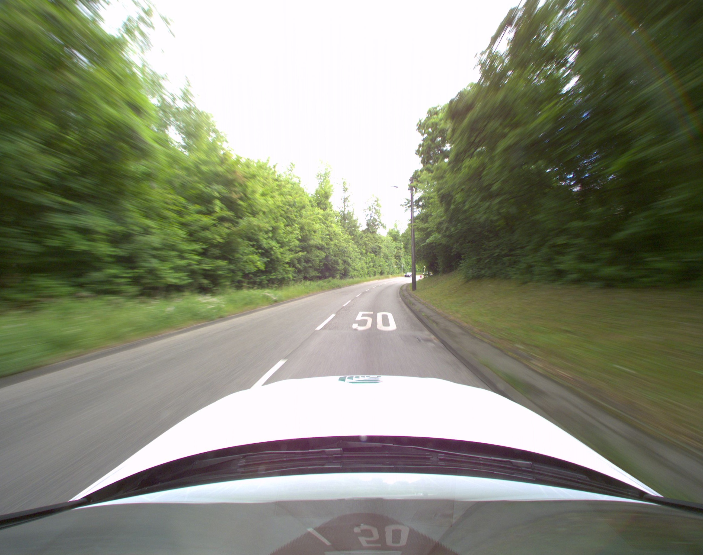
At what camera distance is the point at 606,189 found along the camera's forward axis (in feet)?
19.8

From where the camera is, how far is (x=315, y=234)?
23705 mm

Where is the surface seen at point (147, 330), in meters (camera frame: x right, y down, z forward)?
(-4.82, 1.25, 6.09)

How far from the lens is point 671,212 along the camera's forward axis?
385cm

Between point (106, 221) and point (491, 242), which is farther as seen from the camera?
point (491, 242)

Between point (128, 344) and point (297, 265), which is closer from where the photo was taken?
point (128, 344)

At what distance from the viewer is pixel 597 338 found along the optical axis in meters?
4.23

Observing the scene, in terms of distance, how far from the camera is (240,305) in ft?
35.2

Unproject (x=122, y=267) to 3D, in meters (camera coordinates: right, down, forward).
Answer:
(-6.54, -0.23, 7.34)

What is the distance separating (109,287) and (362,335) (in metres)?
6.79

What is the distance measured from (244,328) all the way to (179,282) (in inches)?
122

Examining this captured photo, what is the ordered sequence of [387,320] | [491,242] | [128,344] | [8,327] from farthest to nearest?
[491,242] → [387,320] → [128,344] → [8,327]

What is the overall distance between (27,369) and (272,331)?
4.33 m

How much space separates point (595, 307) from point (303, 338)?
20.8 feet

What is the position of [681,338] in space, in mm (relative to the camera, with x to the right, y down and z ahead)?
(4211, 805, 3406)

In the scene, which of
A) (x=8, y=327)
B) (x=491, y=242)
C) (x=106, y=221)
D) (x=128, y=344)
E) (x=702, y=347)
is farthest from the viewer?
(x=491, y=242)

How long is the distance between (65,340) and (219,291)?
8357mm

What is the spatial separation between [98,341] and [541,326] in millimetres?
8796

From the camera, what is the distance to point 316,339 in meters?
6.72

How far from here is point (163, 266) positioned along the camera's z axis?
819cm

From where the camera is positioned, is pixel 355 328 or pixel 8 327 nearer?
pixel 8 327

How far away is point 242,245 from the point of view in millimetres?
12393

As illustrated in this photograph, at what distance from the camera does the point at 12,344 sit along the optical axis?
12.5ft
